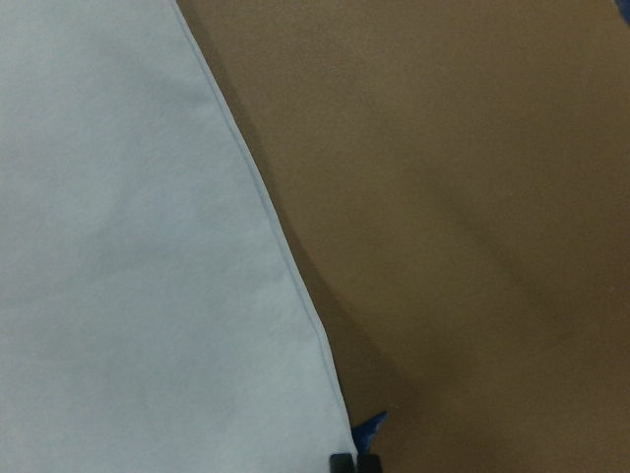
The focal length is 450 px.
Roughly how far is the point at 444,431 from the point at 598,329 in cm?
7.2

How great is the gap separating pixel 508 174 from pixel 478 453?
4.41 inches

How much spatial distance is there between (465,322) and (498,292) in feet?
0.060

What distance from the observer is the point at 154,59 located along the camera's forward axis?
0.217 meters

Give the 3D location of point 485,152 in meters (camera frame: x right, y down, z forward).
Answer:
(0.072, -0.035, 0.194)

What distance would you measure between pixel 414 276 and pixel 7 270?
184 millimetres

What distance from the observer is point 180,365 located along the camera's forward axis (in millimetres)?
193

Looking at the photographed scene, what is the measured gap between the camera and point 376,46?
0.207 meters

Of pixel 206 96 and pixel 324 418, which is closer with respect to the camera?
pixel 324 418

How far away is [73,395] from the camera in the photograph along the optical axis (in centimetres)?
19.6

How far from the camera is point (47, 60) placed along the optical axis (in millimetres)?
223

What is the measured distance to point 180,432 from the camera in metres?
0.188

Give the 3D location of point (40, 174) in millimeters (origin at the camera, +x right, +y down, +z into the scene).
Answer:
(-130, -28, 214)

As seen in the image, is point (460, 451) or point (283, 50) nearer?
point (460, 451)

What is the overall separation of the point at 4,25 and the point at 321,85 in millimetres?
166

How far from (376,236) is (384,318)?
3.5 centimetres

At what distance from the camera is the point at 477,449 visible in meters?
0.175

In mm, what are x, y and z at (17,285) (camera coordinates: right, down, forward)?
(-136, 23, 207)

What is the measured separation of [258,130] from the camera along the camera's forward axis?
0.207 m

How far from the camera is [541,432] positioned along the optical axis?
0.174m

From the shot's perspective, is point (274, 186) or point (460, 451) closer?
point (460, 451)
